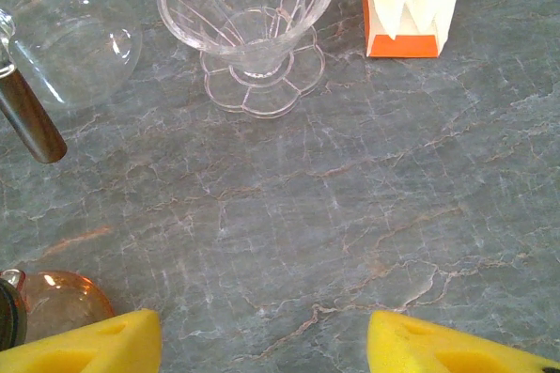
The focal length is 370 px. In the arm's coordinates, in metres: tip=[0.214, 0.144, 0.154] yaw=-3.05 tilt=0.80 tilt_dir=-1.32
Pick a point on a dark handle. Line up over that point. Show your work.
Dark handle: at (19, 109)
Spot straight below the gripper: (301, 322)
Gap right in the image ~ -0.161 m
Gap up in the image ~ 0.123 m
Image right, in the arm's axes = (cos(yaw), sin(yaw)) = (cos(-3.05), sin(-3.05)) = (-0.996, -0.091)
Image up, in the arm's axes = (-sin(yaw), cos(yaw)) = (0.091, -0.996)
Move = gap right * image right + gap up * image up = -0.161 * (-0.996, -0.091) + 0.123 * (0.091, -0.996) = (0.172, -0.108) m
Goal = tip + move = (0.214, 0.144) + (0.172, -0.108) = (0.386, 0.036) m
Distance to move = sqrt(0.172**2 + (-0.108)**2) = 0.203 m
Lined up before moving (within 0.02 m)? 0.203 >= 0.02, so no
